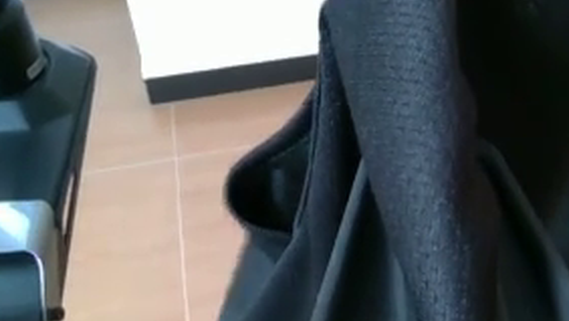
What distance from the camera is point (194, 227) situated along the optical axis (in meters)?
1.484

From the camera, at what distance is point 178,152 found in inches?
66.06

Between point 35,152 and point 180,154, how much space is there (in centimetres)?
113.1

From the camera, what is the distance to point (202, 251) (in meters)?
1.431

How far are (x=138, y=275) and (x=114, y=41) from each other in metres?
0.944

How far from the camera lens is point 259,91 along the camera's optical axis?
1.850m

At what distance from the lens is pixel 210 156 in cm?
165.7

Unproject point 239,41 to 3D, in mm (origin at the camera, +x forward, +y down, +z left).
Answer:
(1786, -318, 114)

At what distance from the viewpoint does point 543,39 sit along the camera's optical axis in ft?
0.440

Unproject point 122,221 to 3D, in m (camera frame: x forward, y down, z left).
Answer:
(1.516, 0.138, 0.358)

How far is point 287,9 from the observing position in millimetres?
1757

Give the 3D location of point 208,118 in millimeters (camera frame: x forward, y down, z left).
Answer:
(1777, -111, 193)

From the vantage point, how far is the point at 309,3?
174.5 cm

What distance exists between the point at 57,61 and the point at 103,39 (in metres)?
1.551

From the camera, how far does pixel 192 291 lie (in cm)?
134.9
